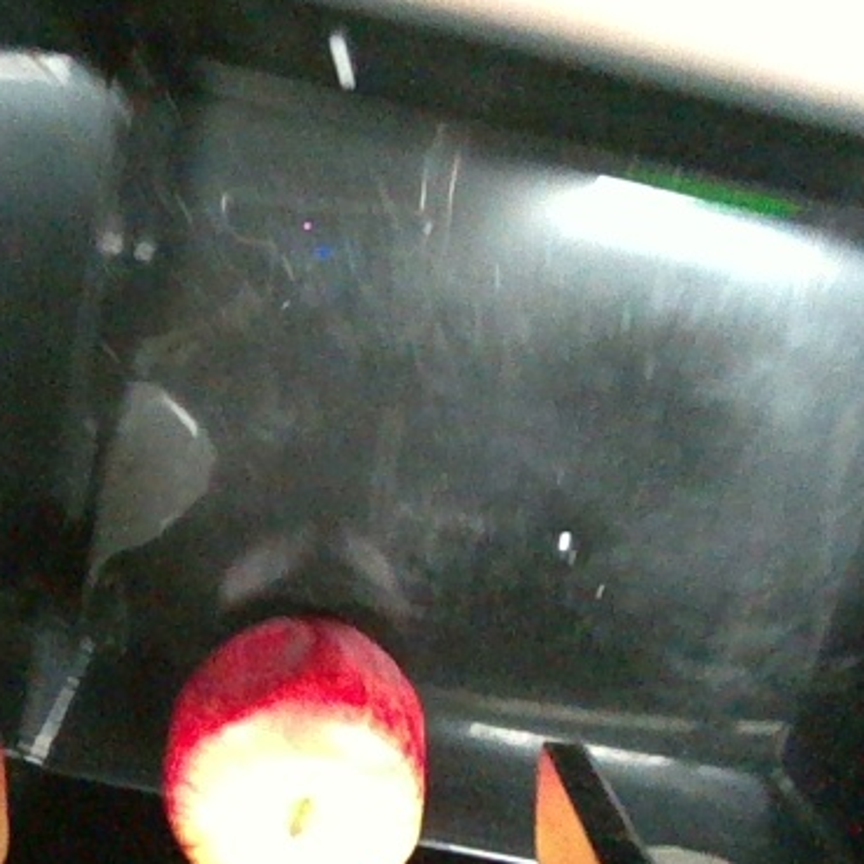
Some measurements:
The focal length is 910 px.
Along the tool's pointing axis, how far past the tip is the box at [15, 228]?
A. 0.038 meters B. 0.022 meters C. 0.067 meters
A

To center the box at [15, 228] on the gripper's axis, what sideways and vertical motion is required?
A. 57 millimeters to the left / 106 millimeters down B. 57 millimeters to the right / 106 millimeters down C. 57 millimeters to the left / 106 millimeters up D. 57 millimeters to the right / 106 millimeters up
C

